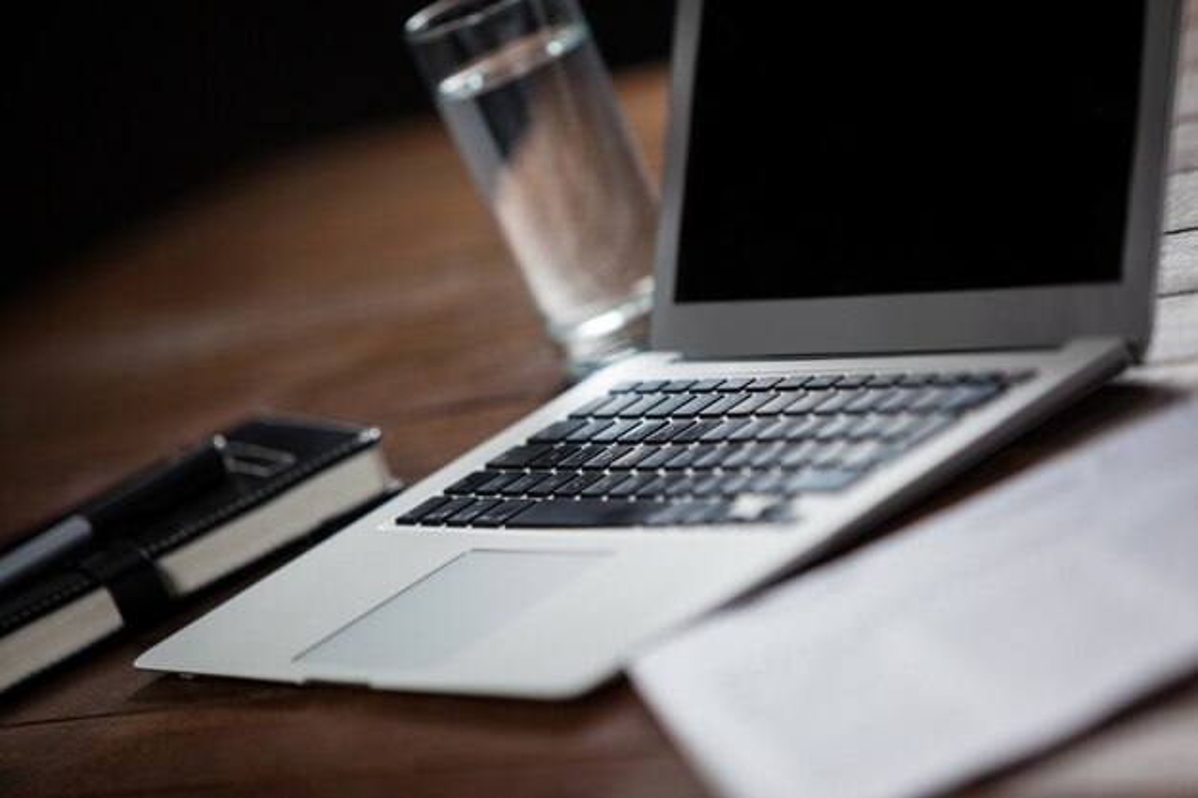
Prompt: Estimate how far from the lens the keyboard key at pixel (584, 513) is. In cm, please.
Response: 90.7

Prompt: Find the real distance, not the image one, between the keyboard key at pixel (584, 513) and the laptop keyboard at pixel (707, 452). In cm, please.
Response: 5.0

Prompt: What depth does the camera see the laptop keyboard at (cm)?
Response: 91.0

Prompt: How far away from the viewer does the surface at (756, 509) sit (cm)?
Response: 84.4

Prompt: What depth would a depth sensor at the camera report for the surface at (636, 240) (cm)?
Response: 118.4

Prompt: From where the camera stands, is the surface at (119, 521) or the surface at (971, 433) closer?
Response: surface at (971, 433)

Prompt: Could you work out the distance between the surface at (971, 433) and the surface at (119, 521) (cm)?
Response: 39.7

